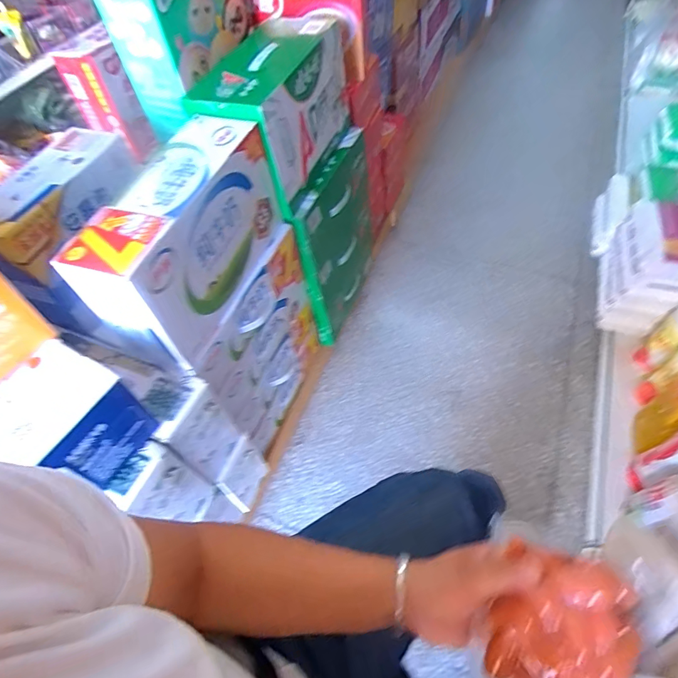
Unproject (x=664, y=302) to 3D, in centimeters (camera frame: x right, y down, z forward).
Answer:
(74.7, -8.4, 97.7)

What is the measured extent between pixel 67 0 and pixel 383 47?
1.252 metres

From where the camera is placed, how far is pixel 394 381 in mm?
1199

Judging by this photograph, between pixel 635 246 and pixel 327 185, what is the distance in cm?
72.9

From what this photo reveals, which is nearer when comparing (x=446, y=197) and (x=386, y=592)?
(x=386, y=592)

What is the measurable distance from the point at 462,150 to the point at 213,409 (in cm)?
177.2

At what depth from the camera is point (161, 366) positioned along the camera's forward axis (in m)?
0.686

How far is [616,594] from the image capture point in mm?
285

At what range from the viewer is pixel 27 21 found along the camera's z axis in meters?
1.538

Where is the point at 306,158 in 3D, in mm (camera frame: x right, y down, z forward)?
(-65, -356, 837)

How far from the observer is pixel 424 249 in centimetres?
151.9

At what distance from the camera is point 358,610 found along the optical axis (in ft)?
1.121

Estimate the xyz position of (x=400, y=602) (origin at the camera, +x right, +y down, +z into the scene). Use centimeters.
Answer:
(5.0, 21.2, 34.3)

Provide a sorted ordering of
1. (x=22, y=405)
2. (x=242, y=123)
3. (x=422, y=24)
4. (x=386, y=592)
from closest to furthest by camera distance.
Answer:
(x=386, y=592), (x=22, y=405), (x=242, y=123), (x=422, y=24)

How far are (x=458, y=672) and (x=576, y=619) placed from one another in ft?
2.463

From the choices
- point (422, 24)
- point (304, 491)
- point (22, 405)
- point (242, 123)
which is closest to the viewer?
point (22, 405)

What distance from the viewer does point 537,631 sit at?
292 mm

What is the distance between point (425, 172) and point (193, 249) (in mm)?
1425

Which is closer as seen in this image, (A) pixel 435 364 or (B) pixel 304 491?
(B) pixel 304 491

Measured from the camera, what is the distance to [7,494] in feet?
0.653

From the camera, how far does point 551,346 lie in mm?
1232

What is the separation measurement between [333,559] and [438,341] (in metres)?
0.971

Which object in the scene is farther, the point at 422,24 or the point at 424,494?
the point at 422,24
